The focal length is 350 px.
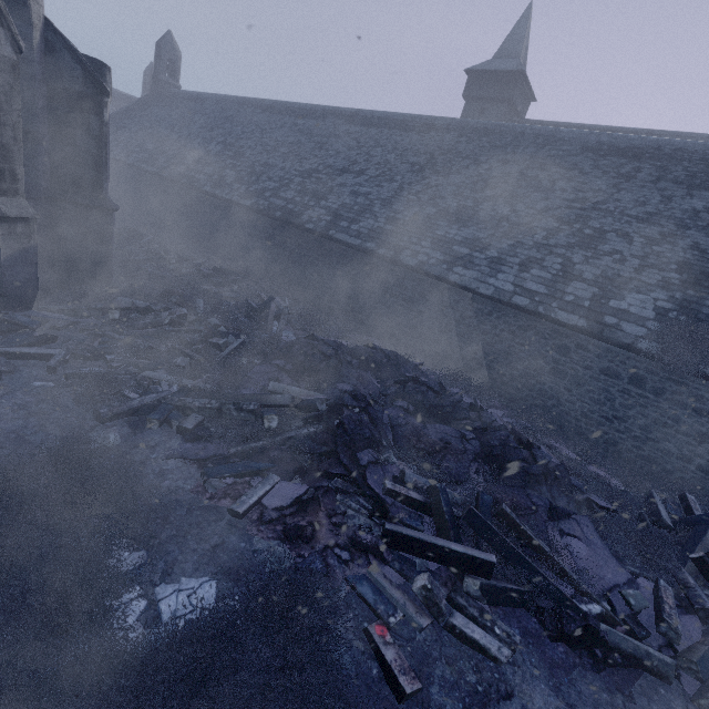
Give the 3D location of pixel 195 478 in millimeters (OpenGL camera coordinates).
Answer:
(-2209, -1716, -4926)

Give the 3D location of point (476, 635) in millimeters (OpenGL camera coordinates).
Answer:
(1341, -3077, -3885)

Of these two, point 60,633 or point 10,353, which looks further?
point 10,353

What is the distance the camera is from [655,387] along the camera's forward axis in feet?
27.4

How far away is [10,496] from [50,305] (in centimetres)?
606

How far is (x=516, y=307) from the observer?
386 inches

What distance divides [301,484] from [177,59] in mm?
39277

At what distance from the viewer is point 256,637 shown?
317cm

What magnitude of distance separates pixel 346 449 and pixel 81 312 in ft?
21.8

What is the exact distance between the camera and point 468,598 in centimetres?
426

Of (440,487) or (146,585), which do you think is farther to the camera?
(440,487)

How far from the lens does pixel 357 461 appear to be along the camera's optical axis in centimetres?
542

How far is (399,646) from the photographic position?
3.65 metres

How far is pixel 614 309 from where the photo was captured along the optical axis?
356 inches

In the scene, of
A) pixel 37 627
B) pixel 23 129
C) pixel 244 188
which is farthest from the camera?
pixel 244 188

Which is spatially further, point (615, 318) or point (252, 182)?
point (252, 182)

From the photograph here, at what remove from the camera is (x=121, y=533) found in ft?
12.5

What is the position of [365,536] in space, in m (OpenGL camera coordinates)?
(0.13, -2.28, -4.43)

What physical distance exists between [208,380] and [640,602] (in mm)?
7346

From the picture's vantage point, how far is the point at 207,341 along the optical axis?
7.96 m

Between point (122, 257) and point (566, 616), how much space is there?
1632cm

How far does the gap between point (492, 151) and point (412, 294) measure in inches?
304

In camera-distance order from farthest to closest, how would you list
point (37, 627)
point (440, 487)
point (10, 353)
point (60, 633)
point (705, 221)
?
point (705, 221), point (10, 353), point (440, 487), point (60, 633), point (37, 627)
